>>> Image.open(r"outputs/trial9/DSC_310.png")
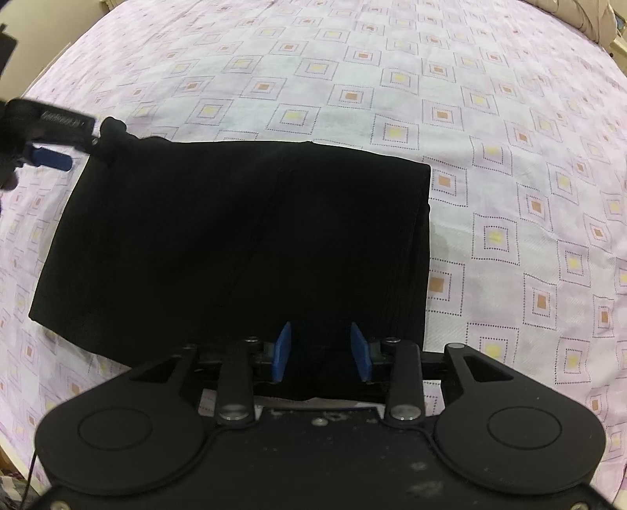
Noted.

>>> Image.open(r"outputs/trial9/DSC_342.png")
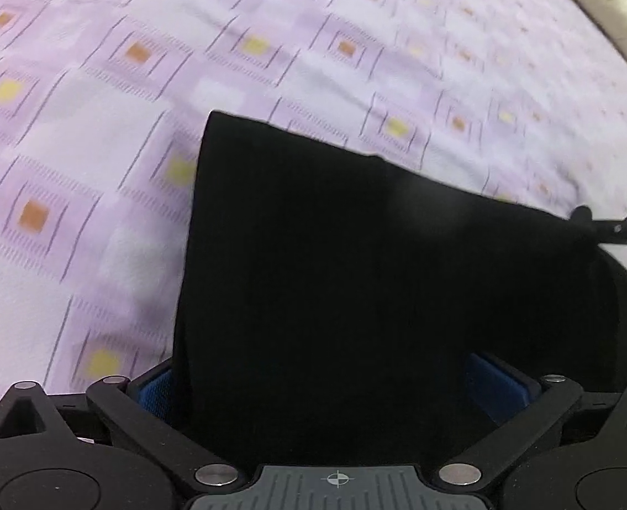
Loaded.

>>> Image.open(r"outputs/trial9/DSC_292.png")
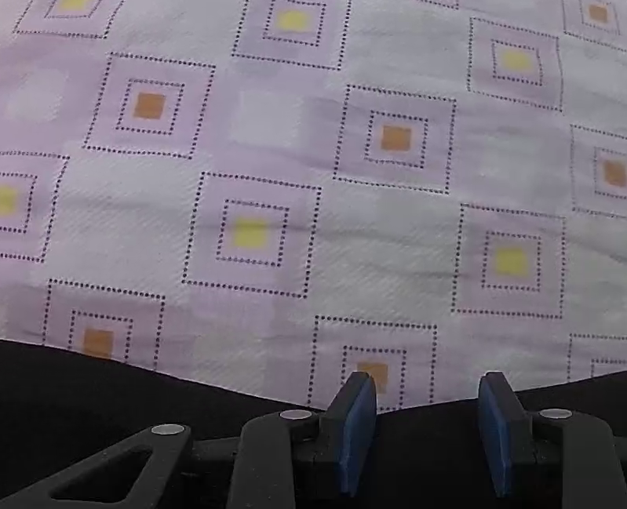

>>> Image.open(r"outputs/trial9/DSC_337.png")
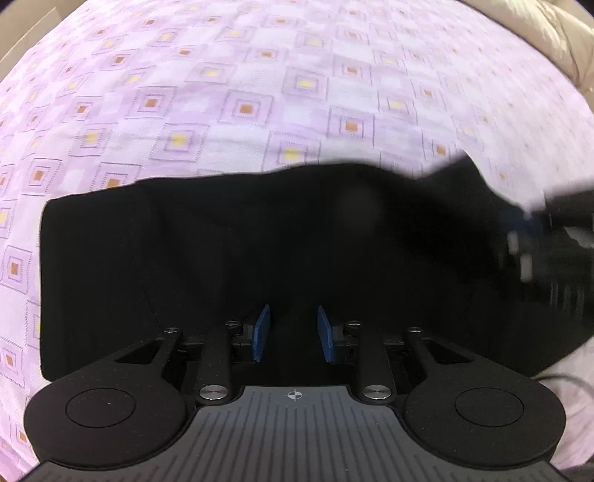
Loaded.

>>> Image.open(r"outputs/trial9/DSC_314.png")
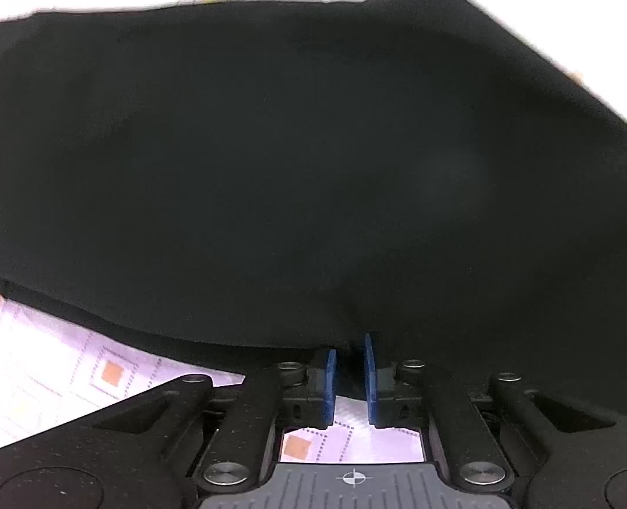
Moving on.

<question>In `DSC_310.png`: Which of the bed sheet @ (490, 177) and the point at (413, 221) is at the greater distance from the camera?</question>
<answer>bed sheet @ (490, 177)</answer>
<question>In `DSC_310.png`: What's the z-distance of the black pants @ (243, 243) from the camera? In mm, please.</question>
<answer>152</answer>
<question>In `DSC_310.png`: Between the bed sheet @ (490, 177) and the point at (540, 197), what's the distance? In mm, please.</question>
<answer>54</answer>
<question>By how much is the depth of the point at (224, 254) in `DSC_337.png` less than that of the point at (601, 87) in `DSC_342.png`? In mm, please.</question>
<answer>289</answer>
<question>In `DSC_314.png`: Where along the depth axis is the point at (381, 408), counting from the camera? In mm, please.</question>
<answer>96</answer>
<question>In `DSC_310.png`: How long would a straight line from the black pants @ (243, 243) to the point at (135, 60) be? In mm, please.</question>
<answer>440</answer>
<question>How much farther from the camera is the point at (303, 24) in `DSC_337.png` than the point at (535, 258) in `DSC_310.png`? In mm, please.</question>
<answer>28</answer>
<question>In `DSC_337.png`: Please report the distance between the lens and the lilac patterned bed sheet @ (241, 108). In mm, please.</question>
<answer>167</answer>
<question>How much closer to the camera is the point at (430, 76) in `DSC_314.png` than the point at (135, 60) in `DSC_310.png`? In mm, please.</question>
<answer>145</answer>
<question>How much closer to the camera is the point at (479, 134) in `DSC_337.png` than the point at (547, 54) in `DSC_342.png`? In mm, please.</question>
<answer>164</answer>
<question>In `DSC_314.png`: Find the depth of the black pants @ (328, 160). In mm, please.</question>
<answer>148</answer>
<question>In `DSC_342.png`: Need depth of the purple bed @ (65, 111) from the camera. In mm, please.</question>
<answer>119</answer>
